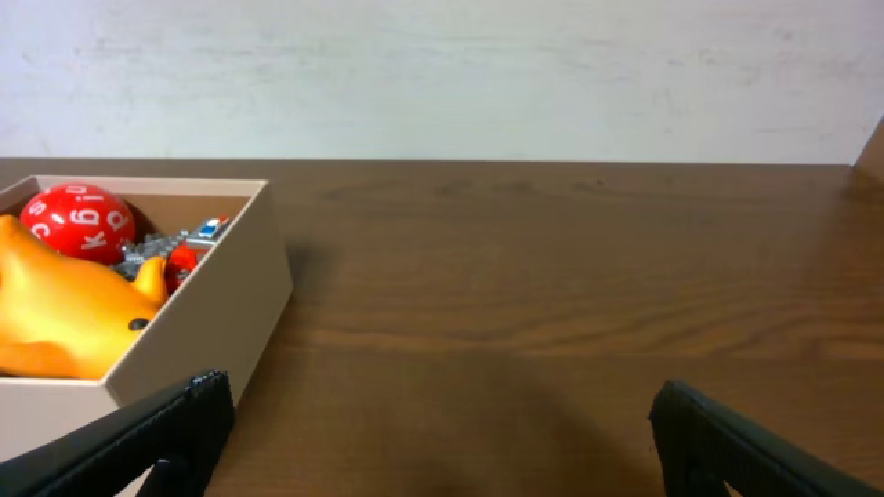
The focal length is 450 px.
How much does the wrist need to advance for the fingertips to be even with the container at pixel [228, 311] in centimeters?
About 16 centimeters
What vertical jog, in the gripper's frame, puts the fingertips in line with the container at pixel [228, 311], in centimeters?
8 centimeters down
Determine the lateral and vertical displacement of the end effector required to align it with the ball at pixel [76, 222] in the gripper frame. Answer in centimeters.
25 centimeters left / 4 centimeters down
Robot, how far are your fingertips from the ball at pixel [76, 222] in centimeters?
About 32 centimeters
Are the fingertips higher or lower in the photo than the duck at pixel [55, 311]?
Lower
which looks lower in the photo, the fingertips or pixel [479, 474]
Pixel [479, 474]
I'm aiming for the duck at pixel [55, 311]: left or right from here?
Left
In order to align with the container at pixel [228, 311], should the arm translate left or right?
Left
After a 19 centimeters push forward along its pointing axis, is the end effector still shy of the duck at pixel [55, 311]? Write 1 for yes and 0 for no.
0
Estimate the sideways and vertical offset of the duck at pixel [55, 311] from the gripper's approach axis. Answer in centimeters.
21 centimeters left / 6 centimeters down
